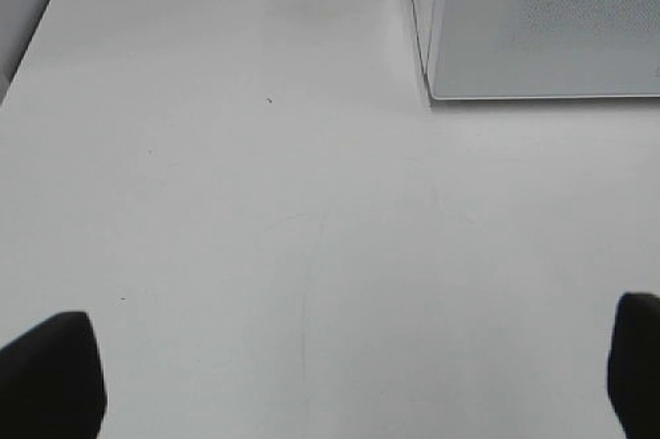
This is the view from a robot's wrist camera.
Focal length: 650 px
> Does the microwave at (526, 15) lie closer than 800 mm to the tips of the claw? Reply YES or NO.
YES
